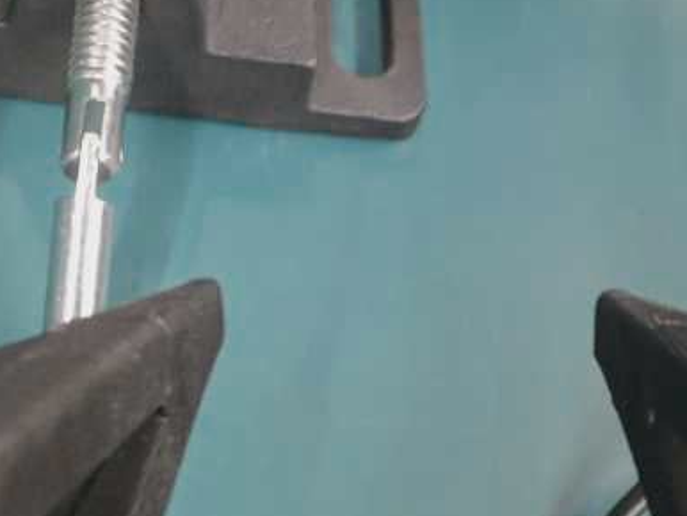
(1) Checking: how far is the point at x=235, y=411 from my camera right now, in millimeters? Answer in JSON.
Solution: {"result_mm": 256}
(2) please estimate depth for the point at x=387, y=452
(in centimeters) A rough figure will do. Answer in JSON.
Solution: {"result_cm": 26}
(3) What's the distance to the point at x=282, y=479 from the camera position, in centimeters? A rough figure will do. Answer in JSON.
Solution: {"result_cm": 25}
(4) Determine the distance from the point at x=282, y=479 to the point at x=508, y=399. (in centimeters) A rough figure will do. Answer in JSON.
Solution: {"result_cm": 6}
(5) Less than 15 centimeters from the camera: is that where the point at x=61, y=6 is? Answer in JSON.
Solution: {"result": false}
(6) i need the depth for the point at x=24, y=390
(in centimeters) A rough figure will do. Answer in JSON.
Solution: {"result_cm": 11}
